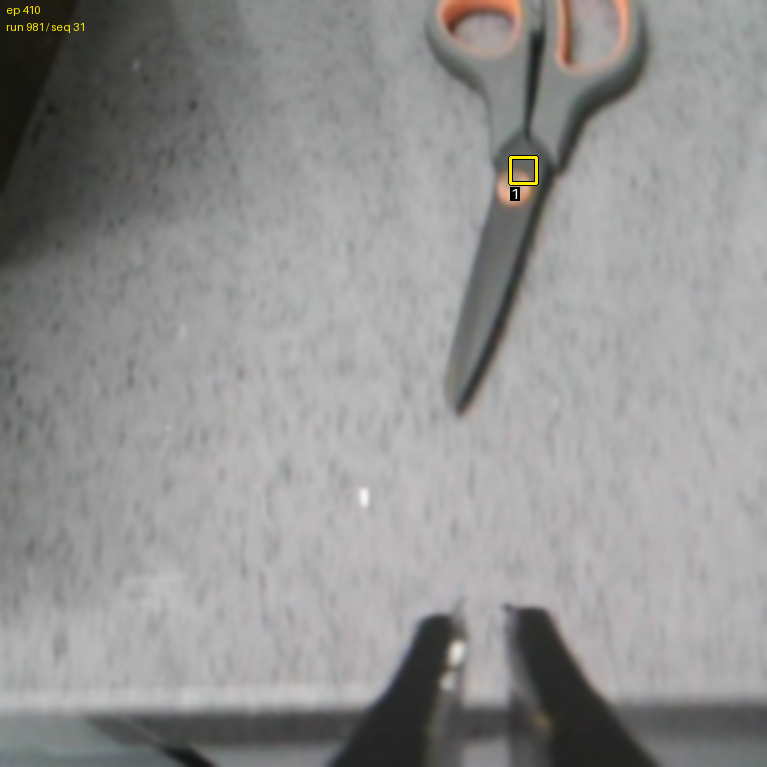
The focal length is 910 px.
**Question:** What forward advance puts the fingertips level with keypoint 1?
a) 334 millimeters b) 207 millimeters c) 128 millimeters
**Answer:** b) 207 millimeters

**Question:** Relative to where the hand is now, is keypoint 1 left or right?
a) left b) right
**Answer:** b) right

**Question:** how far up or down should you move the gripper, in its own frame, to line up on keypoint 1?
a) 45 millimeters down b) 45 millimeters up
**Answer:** b) 45 millimeters up

